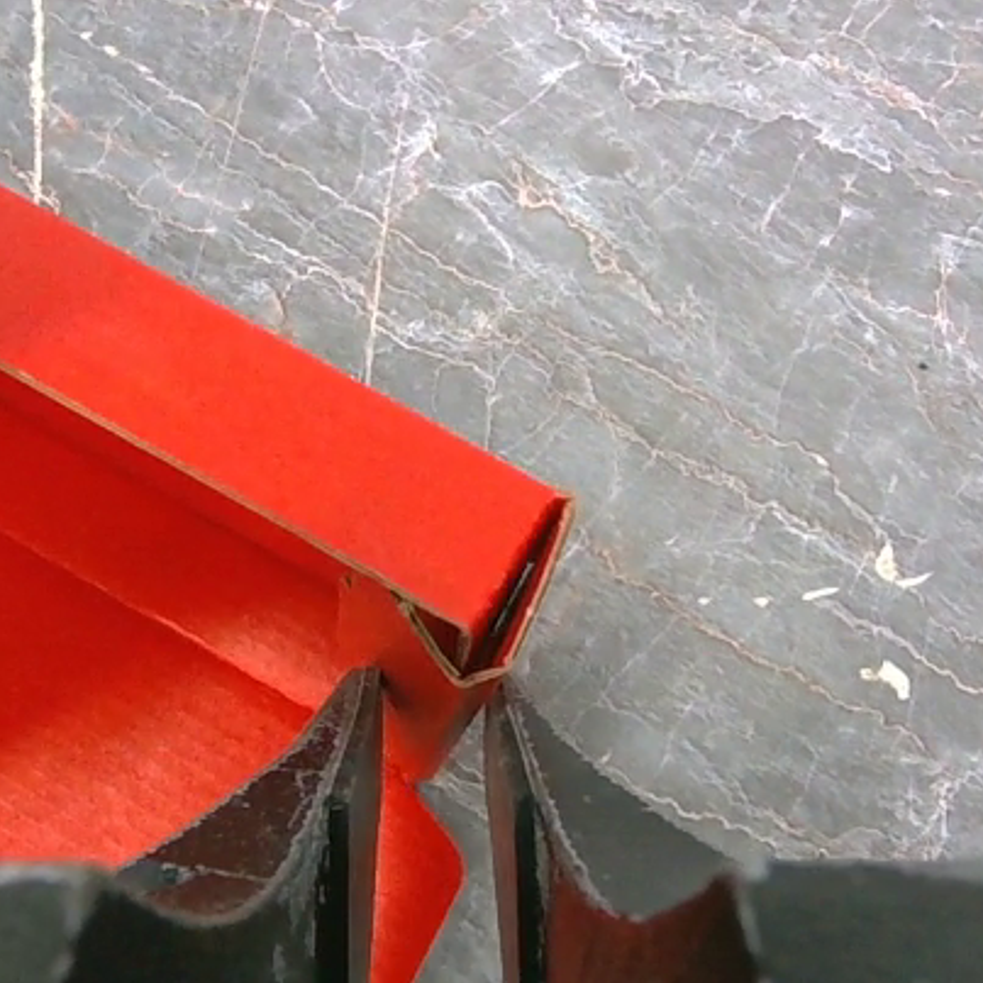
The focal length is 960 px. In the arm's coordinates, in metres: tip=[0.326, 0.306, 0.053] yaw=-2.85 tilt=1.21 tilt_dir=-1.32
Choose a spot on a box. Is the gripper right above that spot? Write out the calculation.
Box: pixel (132, 528)
Where the gripper would land: (430, 696)
Error right in the picture ≈ -0.056 m
Error up in the picture ≈ 0.040 m
Picture right, in the arm's axes = (cos(yaw), sin(yaw)) = (cos(-2.85), sin(-2.85)) = (-0.958, -0.287)
Picture up, in the arm's axes = (-sin(yaw), cos(yaw)) = (0.287, -0.958)
Move = error right * picture right + error up * picture up = -0.056 * (-0.958, -0.287) + 0.040 * (0.287, -0.958) = (0.065, -0.022) m
New position = tip + move = (0.326, 0.306) + (0.065, -0.022) = (0.391, 0.284) m
Distance to move = sqrt(0.065^2 + (-0.022)^2) = 0.069 m
Lined up (within 0.02 m)? 0.069 >= 0.02, so no
